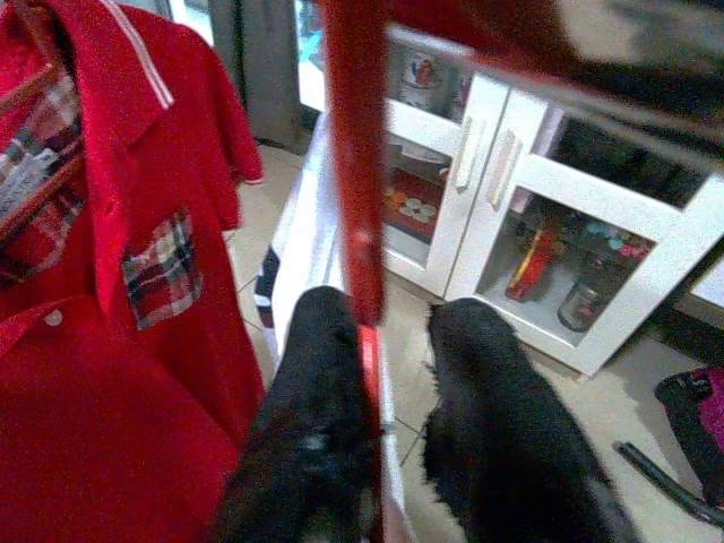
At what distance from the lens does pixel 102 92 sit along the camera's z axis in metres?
0.285

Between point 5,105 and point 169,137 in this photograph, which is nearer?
point 5,105

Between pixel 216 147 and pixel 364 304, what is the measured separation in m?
0.374

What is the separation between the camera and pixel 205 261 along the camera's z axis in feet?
1.509

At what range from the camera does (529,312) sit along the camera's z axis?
1028 mm

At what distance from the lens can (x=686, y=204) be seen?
66.9 centimetres

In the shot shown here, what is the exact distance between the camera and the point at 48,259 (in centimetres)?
30.4

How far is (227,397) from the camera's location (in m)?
0.524

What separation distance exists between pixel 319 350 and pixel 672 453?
111.4 centimetres

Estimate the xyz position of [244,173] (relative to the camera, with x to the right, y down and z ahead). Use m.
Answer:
(-0.124, -0.098, 0.480)

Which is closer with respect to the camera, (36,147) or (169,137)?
(36,147)

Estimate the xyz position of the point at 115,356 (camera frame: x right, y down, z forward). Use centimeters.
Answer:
(-18.8, 6.9, 34.6)

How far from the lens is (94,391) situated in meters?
0.322

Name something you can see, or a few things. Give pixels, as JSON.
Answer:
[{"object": "red hanger", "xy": [359, 171]}]

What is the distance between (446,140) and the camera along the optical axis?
82.4 centimetres

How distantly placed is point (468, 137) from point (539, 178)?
0.449ft

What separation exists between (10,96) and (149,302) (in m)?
0.189

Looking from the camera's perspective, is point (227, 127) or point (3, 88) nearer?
point (3, 88)
